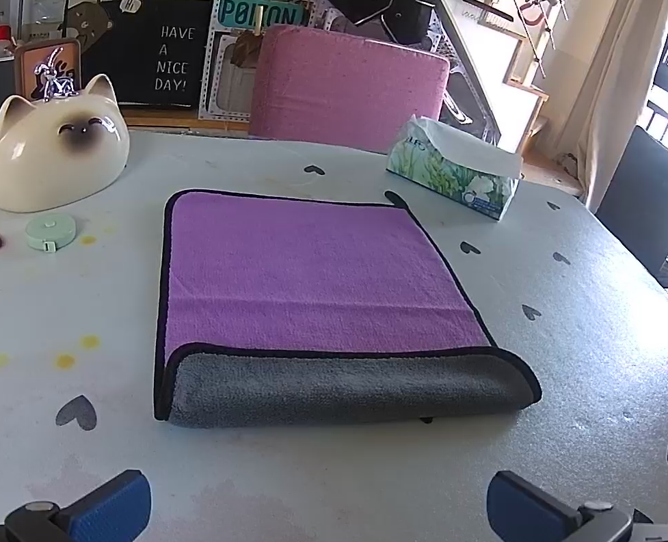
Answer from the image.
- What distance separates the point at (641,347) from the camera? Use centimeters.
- Around 52.5 centimeters
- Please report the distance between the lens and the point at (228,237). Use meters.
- Around 0.481 meters
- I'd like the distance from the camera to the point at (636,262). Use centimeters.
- Around 72.4 centimeters
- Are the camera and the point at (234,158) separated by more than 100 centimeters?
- No
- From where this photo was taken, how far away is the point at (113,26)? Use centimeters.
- Around 174.7 centimeters
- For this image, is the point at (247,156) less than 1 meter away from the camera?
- Yes
